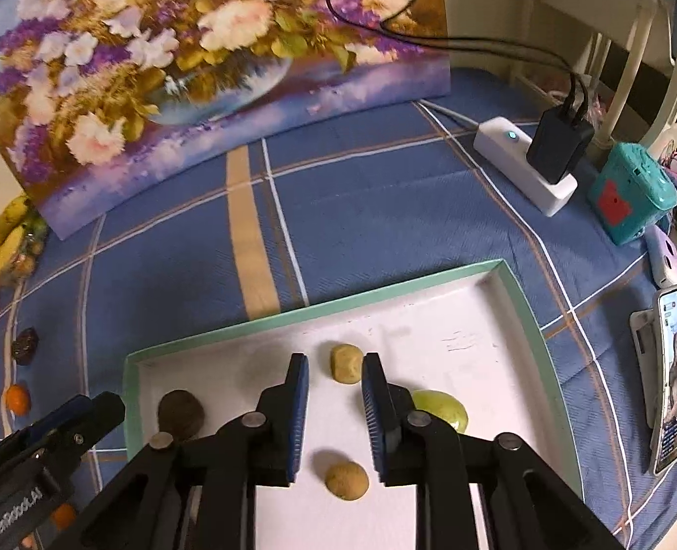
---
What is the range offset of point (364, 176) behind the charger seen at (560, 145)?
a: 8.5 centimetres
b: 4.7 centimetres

a: 8.5 centimetres

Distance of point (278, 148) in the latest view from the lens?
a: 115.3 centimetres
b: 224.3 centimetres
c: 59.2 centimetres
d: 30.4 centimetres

d: 30.4 centimetres

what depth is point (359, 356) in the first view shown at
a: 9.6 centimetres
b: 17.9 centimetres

b: 17.9 centimetres

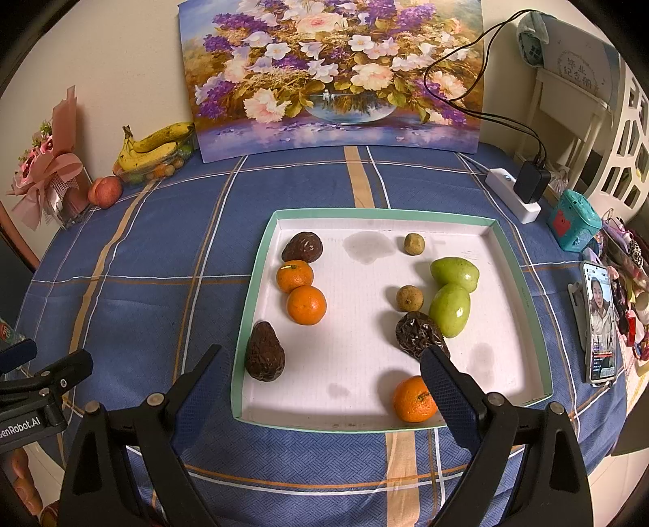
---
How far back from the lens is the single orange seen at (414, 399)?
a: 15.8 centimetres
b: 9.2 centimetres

a: 15.8 centimetres

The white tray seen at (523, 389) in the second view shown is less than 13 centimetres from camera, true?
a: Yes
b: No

b: No

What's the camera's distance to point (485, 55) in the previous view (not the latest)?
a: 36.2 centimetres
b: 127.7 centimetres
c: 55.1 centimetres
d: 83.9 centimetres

a: 36.2 centimetres

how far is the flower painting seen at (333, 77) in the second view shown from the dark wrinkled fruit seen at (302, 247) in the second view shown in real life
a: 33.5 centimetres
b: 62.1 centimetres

a: 33.5 centimetres

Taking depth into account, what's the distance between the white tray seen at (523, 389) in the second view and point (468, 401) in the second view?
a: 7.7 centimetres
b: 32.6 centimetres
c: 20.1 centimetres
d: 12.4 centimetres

c: 20.1 centimetres

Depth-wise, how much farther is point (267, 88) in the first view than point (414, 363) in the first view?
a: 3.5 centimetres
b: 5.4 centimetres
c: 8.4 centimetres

c: 8.4 centimetres

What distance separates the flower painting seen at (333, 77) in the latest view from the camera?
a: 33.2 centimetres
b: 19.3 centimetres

a: 33.2 centimetres

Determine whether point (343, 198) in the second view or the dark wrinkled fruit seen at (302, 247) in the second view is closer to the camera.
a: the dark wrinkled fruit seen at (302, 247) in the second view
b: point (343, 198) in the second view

a: the dark wrinkled fruit seen at (302, 247) in the second view

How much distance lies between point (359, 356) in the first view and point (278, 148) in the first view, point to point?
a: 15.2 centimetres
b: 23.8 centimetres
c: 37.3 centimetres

b: 23.8 centimetres

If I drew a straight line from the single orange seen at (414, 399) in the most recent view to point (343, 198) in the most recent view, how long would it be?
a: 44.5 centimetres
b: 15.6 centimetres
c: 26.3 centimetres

c: 26.3 centimetres

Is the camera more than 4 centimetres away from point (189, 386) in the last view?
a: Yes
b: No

a: Yes

